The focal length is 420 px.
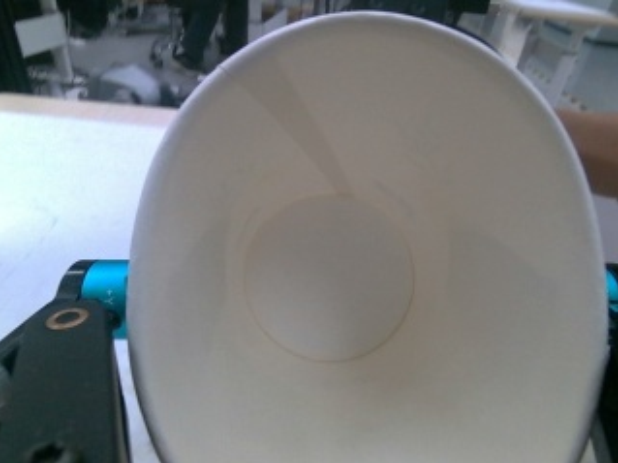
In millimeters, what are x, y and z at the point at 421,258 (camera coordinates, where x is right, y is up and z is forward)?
(29, -7, 108)

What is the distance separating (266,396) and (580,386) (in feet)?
0.196

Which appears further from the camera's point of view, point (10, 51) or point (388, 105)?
point (10, 51)

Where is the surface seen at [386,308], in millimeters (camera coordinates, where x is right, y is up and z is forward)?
(21, -21, 112)

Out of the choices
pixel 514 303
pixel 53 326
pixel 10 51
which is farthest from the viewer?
pixel 10 51

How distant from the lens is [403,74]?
3.50 inches

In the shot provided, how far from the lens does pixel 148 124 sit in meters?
0.538

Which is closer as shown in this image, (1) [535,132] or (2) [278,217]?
(1) [535,132]

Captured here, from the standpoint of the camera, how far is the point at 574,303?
7.7 centimetres

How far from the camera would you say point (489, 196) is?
90mm

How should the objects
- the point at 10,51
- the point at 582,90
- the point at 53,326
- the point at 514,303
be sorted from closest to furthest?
the point at 53,326 → the point at 514,303 → the point at 10,51 → the point at 582,90

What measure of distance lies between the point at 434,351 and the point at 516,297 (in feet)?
0.075

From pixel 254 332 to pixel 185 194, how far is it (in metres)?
0.039

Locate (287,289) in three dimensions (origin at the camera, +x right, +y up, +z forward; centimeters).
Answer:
(-0.6, -1.5, 11.0)

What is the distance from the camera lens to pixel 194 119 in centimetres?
8.1

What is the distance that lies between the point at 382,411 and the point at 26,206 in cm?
37.2

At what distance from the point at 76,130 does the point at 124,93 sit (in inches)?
59.73

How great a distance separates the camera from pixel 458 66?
8.5 centimetres

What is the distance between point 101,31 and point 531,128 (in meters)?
3.783

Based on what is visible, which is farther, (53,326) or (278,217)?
(278,217)

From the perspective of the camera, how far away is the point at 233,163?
0.088m

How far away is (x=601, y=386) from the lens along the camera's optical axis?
0.235 ft

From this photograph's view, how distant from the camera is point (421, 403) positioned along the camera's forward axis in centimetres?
9.3
